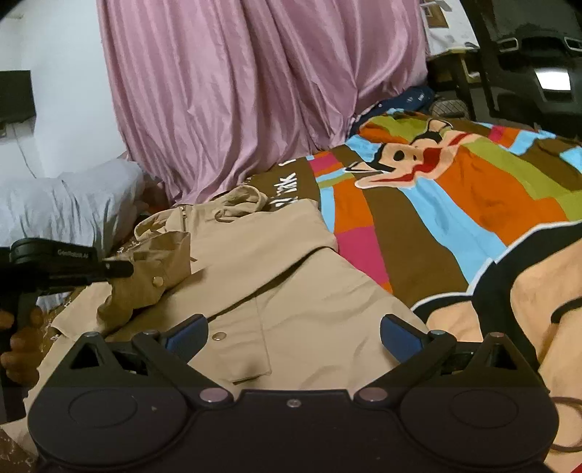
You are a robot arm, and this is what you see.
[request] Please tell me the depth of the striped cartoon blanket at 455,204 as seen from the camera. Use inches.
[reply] 13.3 in
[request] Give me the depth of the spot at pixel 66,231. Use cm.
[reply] 66.8 cm
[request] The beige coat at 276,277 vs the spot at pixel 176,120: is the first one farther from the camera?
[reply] no
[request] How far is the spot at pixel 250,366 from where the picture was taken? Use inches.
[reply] 8.1 in
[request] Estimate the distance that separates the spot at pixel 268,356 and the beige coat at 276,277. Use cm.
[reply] 12.8 cm
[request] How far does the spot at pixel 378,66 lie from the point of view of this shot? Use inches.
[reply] 42.4 in
